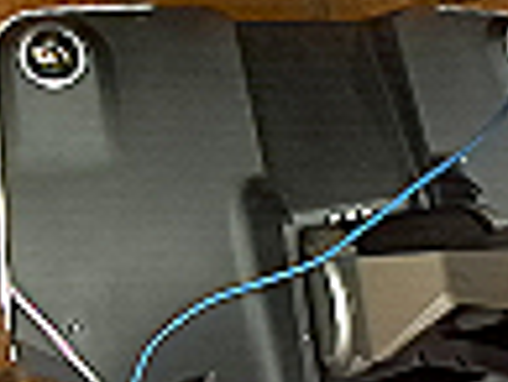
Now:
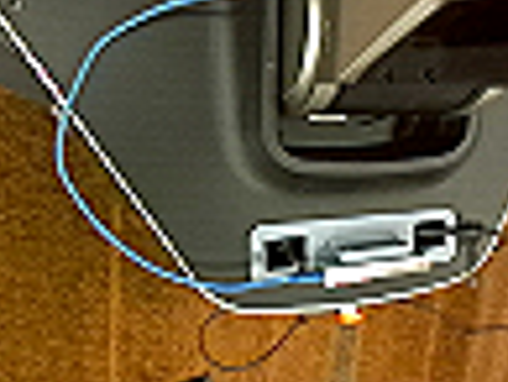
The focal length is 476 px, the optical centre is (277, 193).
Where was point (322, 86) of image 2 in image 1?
[359, 360]
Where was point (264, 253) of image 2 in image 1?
out of view
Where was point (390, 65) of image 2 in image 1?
[420, 348]
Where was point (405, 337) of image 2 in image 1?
out of view
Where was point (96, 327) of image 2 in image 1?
out of view
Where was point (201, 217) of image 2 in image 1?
out of view
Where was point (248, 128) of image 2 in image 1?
out of view
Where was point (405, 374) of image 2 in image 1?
out of view
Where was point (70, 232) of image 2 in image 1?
out of view
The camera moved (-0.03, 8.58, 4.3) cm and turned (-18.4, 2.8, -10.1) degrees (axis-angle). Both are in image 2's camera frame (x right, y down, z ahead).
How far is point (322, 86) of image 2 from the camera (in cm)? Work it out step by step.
Same point in image 1: (359, 360)
Lens distortion: small
With the camera's turn undone = (359, 360) rotated by (18.4, -2.8, 10.1) degrees = (315, 210)
Parallax in y = 210 - 86 = 124 px
Pixels from centre = 210 - 193 = 17 px
Depth = (focal length * move down - pixels from centre * move ahead) / parallax = (476 * 8.58 - 17 * 4.3) / 124 = (4084.08 - 73.1) / 124 = 4010.98 / 124 = 32.3 cm
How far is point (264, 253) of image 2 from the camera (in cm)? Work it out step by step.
Same point in image 1: out of view, so can't triangulate
Estimated depth: about 40.6 cm
